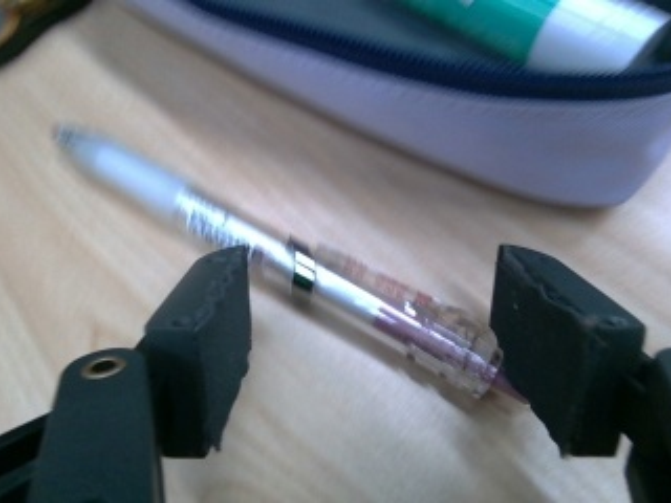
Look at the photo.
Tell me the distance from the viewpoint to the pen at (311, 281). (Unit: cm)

10.8 cm

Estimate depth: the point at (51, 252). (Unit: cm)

12.1 cm

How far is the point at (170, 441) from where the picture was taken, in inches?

2.6 in

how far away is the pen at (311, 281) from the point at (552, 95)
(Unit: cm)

6.6 cm

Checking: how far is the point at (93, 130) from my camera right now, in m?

0.144 m

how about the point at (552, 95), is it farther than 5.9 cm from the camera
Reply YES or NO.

YES

